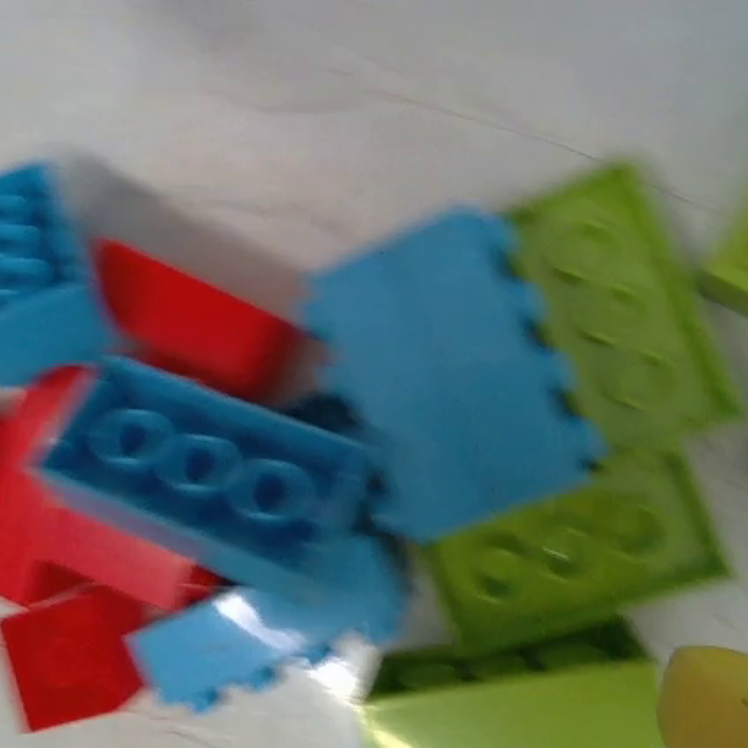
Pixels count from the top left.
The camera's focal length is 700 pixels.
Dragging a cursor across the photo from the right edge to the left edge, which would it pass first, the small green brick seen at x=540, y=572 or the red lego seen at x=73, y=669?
the small green brick
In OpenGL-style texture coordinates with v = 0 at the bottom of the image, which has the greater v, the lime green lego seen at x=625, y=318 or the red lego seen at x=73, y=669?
the lime green lego
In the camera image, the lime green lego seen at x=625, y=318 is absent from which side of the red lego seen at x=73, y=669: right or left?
left
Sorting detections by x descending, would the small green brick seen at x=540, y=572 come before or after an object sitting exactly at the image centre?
before
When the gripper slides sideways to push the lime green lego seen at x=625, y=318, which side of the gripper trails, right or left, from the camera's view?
left
